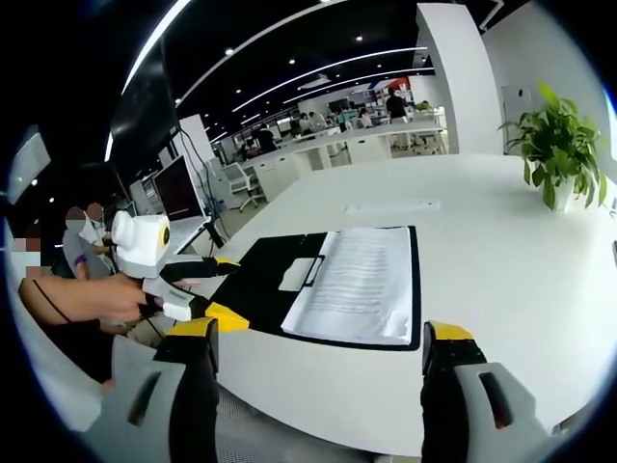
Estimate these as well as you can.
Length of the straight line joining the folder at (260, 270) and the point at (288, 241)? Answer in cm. 12.8 cm
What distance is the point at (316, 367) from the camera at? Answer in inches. 10.0 in
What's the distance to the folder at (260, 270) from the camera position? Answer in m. 0.514 m
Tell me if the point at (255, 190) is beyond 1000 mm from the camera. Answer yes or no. Yes
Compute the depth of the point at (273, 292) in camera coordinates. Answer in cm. 42.7 cm
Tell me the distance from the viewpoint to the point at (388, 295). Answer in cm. 31.7 cm
